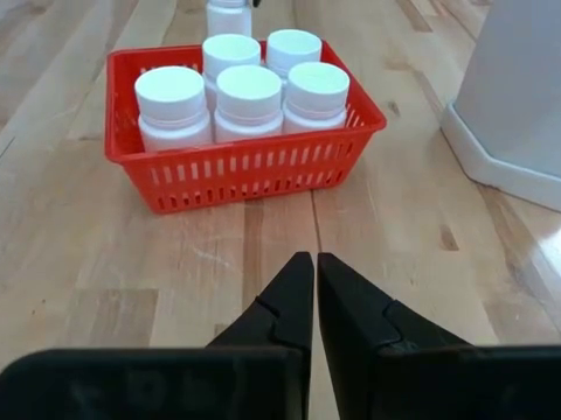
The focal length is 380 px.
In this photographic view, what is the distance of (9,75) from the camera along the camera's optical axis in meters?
0.327

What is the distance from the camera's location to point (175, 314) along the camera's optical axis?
19.4 cm

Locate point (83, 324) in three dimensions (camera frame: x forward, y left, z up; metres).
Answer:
(0.187, 0.096, -0.056)

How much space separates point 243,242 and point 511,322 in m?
0.155

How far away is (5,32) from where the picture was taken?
37.6 centimetres

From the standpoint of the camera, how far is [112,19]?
0.412m

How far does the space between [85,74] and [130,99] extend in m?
0.114

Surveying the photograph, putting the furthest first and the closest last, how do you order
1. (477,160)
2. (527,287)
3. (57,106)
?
(57,106) → (477,160) → (527,287)

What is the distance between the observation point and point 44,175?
0.252 meters

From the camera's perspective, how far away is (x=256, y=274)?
21.3 cm

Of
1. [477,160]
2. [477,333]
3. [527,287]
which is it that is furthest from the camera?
[477,160]

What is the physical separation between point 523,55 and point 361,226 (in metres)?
0.138

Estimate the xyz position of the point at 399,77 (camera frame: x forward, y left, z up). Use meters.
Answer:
(0.370, -0.117, 0.130)

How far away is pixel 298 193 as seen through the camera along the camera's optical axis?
25.6 centimetres

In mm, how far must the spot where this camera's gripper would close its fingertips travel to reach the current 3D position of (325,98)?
129

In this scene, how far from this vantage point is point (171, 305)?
19.7 cm

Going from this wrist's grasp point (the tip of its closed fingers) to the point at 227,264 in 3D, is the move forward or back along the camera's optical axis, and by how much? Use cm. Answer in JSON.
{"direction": "forward", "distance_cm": 10.7}

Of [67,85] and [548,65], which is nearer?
[548,65]

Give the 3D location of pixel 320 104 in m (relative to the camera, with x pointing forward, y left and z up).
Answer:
(0.212, -0.023, 0.059)

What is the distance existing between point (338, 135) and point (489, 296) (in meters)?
0.125

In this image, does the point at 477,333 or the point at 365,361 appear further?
the point at 477,333

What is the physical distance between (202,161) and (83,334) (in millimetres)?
103

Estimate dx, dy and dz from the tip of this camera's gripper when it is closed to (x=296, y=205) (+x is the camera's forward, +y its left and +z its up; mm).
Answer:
(140, 2, 21)

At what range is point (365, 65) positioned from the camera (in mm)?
382

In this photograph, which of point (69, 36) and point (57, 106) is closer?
point (57, 106)

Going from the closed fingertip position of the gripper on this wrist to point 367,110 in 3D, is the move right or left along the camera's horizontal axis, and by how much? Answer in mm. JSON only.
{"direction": "right", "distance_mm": 40}

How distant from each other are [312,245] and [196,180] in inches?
3.06
